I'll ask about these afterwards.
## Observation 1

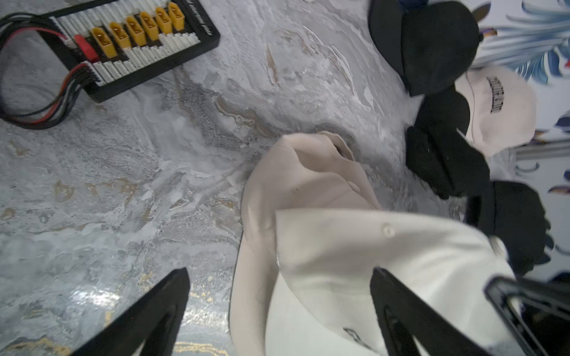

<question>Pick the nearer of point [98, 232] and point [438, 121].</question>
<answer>The closer one is point [98, 232].</answer>
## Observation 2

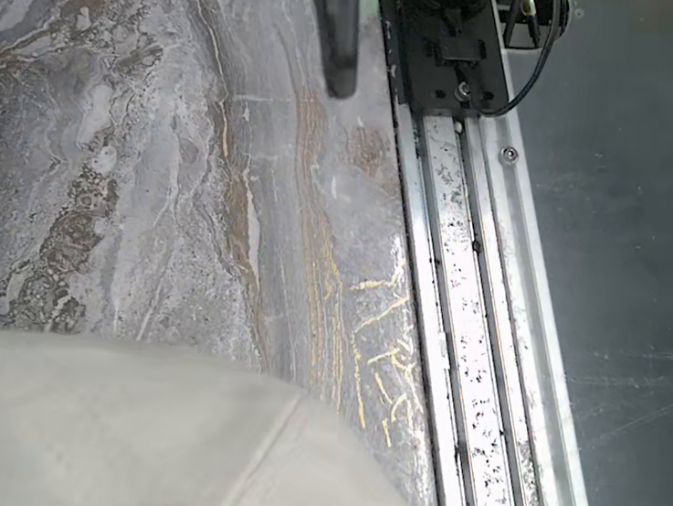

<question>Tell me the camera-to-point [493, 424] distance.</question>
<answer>It's about 0.353 m away.</answer>
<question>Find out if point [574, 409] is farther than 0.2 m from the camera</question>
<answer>Yes.</answer>
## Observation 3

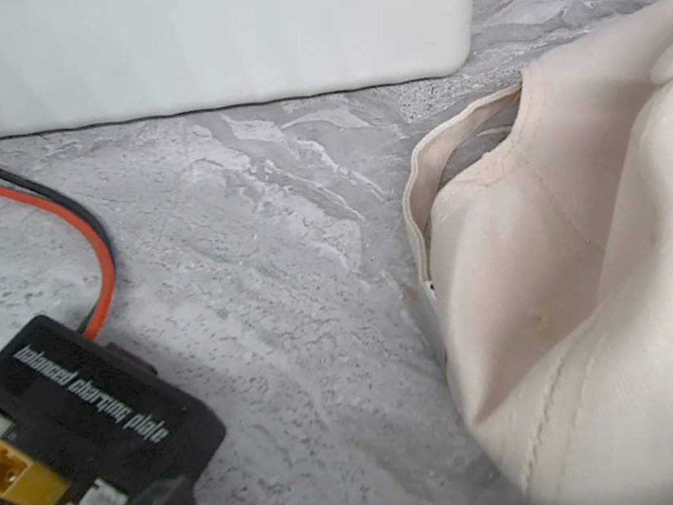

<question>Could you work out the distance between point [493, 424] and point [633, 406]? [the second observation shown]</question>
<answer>About 0.095 m, straight-line.</answer>
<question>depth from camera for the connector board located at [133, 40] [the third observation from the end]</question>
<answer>The connector board located at [133, 40] sits about 0.189 m away.</answer>
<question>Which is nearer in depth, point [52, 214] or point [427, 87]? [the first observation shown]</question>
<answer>Point [52, 214] is closer.</answer>
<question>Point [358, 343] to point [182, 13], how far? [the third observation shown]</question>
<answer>Approximately 0.130 m.</answer>
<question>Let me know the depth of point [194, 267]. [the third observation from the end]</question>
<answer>Looks like 0.208 m.</answer>
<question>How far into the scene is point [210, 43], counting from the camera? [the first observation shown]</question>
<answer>About 0.220 m from the camera.</answer>
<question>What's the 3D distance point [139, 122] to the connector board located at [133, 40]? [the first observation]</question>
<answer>About 0.072 m, straight-line.</answer>
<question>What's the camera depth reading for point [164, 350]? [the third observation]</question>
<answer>That's 0.192 m.</answer>
